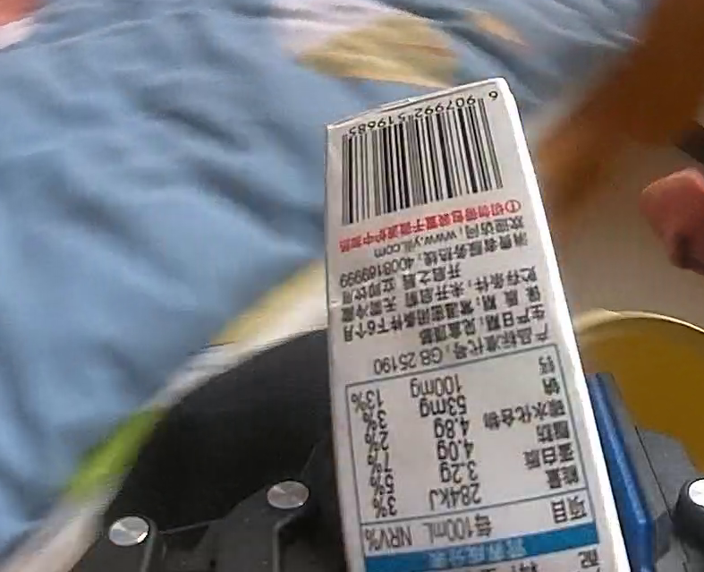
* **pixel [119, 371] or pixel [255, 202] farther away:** Pixel [255, 202].
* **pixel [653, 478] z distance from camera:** 3in.
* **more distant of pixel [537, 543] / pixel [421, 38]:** Pixel [421, 38].
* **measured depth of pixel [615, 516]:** 2in.
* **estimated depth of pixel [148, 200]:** 10in.
